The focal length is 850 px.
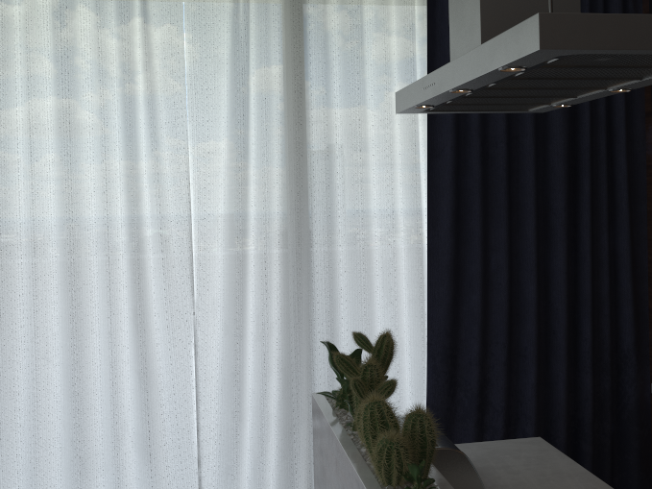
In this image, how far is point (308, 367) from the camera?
3.41m

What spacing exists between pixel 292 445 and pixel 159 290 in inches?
31.3

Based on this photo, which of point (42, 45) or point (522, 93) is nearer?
point (522, 93)

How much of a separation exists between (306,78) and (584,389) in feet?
5.60

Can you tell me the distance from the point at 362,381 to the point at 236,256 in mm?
1271

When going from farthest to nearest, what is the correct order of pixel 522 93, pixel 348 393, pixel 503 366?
pixel 503 366, pixel 348 393, pixel 522 93

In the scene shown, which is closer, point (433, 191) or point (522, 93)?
point (522, 93)

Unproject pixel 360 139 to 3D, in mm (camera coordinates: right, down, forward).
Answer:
(137, -414, 3335)

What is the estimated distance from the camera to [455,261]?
3.40 metres

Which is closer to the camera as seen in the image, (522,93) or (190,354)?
(522,93)

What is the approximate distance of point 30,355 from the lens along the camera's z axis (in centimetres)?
324

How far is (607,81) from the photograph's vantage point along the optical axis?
179 centimetres

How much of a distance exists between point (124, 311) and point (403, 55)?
58.6 inches

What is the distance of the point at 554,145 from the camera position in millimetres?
3417

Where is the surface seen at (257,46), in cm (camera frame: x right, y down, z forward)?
(-27, -78, 333)

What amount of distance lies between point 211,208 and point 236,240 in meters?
0.16

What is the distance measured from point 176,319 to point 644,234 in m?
1.97

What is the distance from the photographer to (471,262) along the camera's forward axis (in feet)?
11.2

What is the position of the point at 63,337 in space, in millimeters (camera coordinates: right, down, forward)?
(-985, 348, 3269)

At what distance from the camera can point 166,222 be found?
10.8 ft

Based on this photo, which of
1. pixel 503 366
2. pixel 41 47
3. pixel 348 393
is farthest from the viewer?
pixel 503 366

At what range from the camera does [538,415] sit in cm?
345

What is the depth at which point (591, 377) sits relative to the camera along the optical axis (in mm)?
3467
